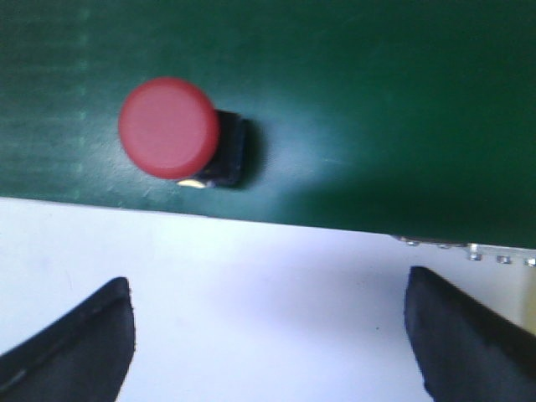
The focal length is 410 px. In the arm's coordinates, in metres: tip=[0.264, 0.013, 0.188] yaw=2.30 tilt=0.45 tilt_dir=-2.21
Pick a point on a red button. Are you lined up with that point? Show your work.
Red button: pixel (168, 119)
Spot straight below the gripper: (298, 256)
Offset right in the image ≈ -0.039 m
Offset up in the image ≈ 0.062 m
Image right, in the arm's axes = (cos(yaw), sin(yaw)) = (cos(2.30), sin(2.30)) = (-0.666, 0.746)
Image up, in the arm's axes = (-sin(yaw), cos(yaw)) = (-0.746, -0.666)
Move = offset right * image right + offset up * image up = -0.039 * (-0.666, 0.746) + 0.062 * (-0.746, -0.666) = (-0.020, -0.070) m
Target = tip + move = (0.264, 0.013) + (-0.020, -0.070) = (0.244, -0.057) m
Distance to move = sqrt((-0.020)^2 + (-0.070)^2) = 0.073 m
Lined up (within 0.02 m)? 0.073 >= 0.02, so no
